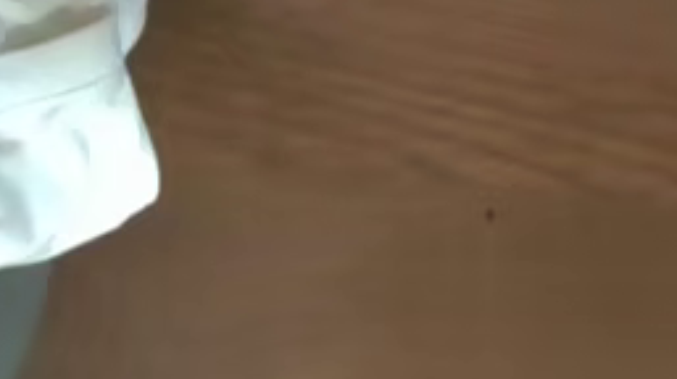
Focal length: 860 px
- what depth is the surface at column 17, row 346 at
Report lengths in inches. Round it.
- ~13 inches
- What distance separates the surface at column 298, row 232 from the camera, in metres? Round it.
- ~0.42 metres
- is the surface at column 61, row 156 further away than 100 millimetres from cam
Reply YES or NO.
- YES
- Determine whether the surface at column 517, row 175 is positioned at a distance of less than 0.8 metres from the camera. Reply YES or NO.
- YES
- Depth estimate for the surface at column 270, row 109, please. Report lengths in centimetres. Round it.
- ~43 centimetres
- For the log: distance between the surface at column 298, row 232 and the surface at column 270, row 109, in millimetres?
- ~63 millimetres
